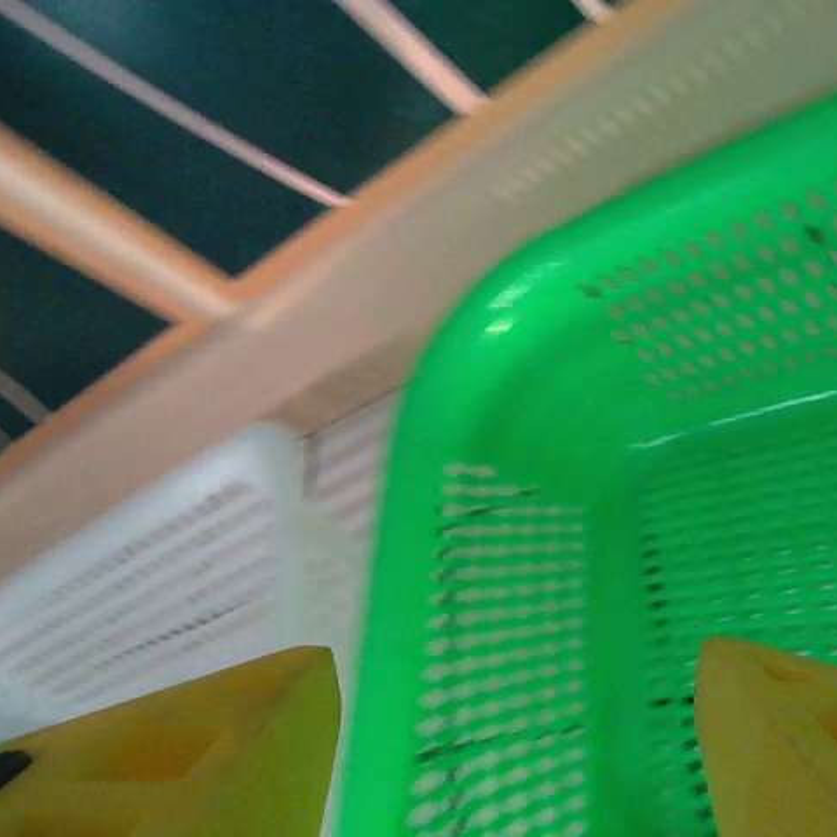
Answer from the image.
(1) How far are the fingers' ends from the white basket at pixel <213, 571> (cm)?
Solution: 28.3
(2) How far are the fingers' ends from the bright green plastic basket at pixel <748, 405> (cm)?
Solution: 18.7
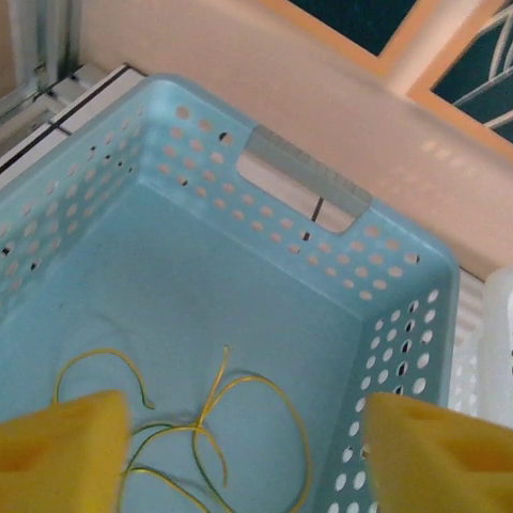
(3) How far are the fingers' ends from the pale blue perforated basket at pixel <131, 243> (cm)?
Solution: 19.1
